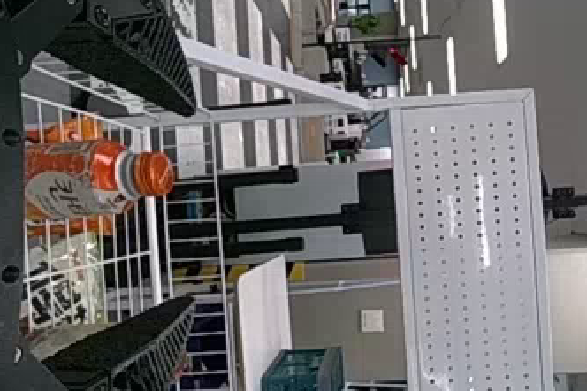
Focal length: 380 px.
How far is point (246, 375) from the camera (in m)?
1.189
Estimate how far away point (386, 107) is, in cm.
51.1
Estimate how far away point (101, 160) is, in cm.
30.5
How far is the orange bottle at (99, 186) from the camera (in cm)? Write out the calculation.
True size ≈ 5.8 cm
Edges: (96, 142), (101, 212)
Size in the image = √((101 - 96)² + (212 - 142)²) = 70 px
Distance from the camera = focal length · true size / size in the image = 380 · 5.8 / 70 = 31.5 cm
